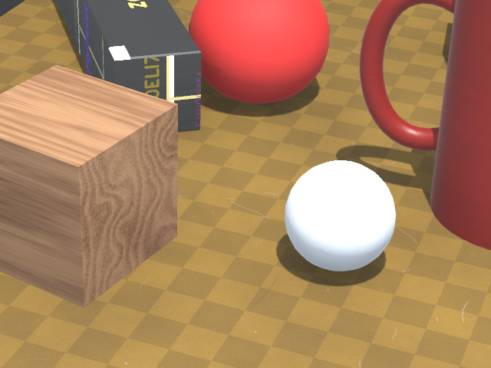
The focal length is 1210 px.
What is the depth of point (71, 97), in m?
0.463
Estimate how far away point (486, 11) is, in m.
0.450
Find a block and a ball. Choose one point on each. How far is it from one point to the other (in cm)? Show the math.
Block: at (84, 182), depth ≈ 42.3 cm
Ball: at (340, 215), depth ≈ 44.7 cm
Offset across the image ≈ 9.2 cm
Depth offset = 44.7 - 42.3 = 2.4 cm
Distance = √(offset across the image² + depth offset²) = √(9.2² + 2.4²) = 9.5 cm
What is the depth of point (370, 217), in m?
0.450
